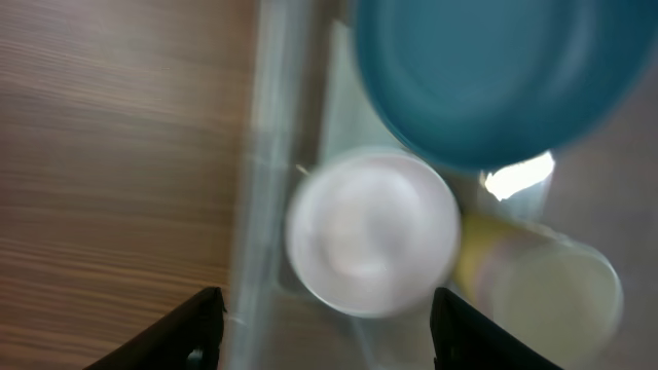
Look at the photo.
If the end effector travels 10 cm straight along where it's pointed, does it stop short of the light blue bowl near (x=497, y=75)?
Yes.
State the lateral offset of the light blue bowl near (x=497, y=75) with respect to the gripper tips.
Right 13.2 cm.
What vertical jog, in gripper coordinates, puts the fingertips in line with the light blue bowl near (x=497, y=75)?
Up 3.5 cm.
